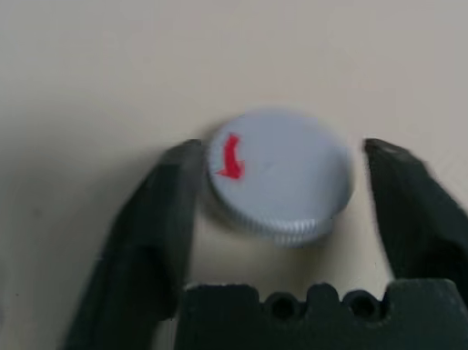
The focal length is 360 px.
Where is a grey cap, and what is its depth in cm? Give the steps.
Location: (280, 172)
Edge pixels: (217, 134), (339, 211)
Size in the image = √((339 − 217)² + (211 − 134)²) = 144 px
Physical size ≈ 4.7 cm
Depth = focal length × physical size / size in the image = 360 × 4.7 / 144 = 11.8 cm
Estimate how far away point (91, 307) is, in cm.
6.4
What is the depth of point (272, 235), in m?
0.110
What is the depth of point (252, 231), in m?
0.110
